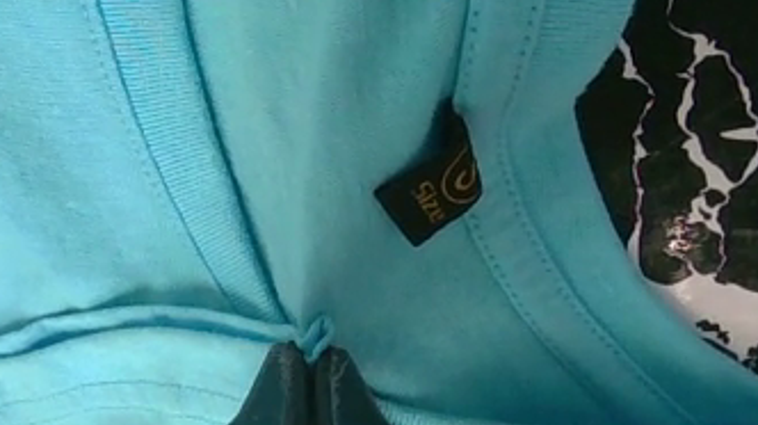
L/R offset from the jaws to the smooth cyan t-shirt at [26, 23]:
left: 5 cm
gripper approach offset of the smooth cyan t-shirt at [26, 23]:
6 cm
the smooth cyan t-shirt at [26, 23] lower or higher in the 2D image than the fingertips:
higher
